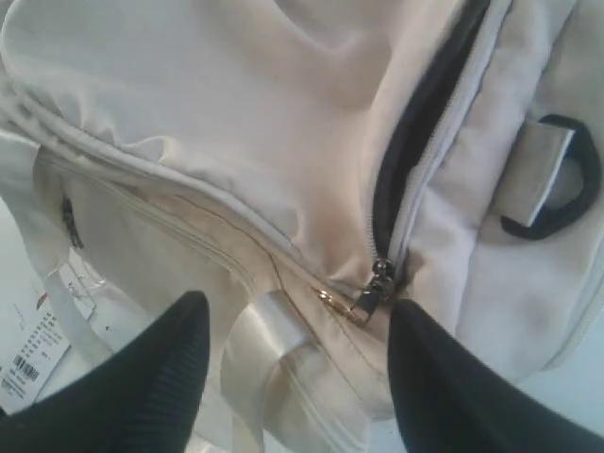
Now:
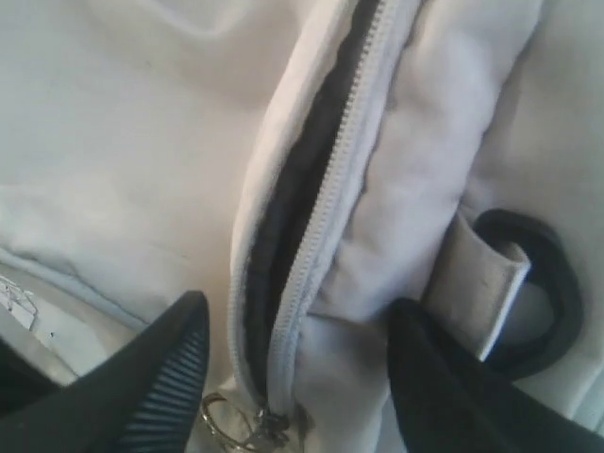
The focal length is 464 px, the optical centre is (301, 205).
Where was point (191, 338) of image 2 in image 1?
on the gripper
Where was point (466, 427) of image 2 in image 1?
on the gripper
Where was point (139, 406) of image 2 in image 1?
on the gripper
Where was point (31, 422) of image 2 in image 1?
on the gripper
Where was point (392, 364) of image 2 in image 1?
on the gripper
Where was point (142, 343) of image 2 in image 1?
on the gripper
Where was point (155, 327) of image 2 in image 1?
on the gripper
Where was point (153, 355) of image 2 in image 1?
on the gripper
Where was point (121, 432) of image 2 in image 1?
on the gripper
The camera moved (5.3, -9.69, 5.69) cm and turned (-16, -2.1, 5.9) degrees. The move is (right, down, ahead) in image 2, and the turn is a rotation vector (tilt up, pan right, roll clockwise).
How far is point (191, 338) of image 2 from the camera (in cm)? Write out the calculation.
Same point in image 1: it moves with the camera, so can't triangulate
Estimated depth: about 10.0 cm
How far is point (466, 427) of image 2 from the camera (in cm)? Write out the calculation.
Same point in image 1: it moves with the camera, so can't triangulate
Estimated depth: about 7.2 cm
